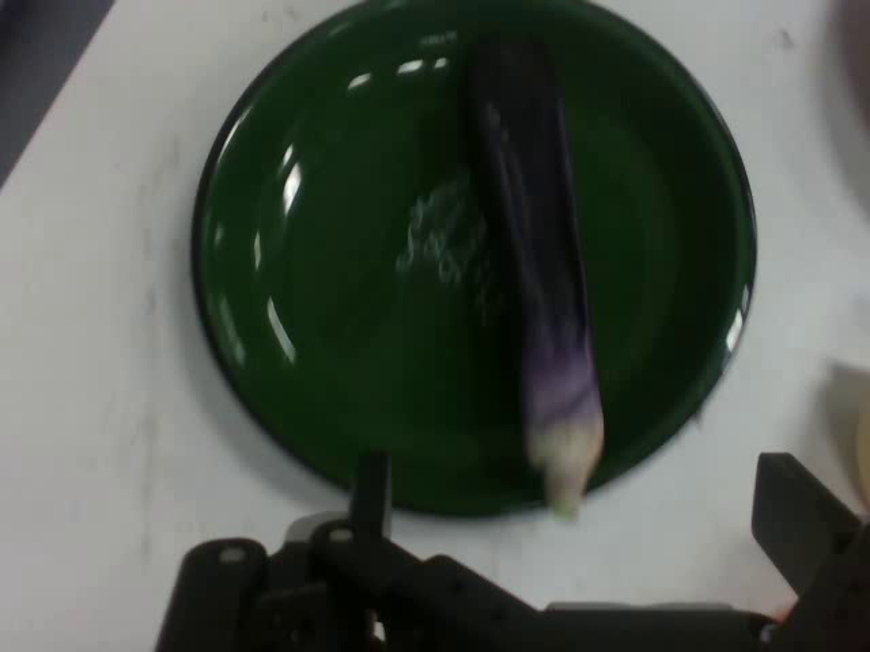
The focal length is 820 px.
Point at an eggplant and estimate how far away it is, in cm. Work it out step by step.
Pixel: (536, 273)
Edge pixels: (506, 40), (573, 514)
Size in pixels = sqrt((573 - 506)**2 + (514 - 40)**2) = 479 px
Real size ~ 19.4 cm
Depth = focal length * real size / size in pixels = 820 * 19.4 / 479 = 33.2 cm
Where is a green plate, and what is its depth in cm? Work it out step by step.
Pixel: (273, 353)
Edge pixels: (192, 258), (755, 258)
Size in pixels = 755 - 192 = 563 px
Real size ~ 22.3 cm
Depth = focal length * real size / size in pixels = 820 * 22.3 / 563 = 32.5 cm
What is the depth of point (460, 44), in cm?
36.8
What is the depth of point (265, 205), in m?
0.35
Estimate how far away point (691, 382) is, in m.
0.32
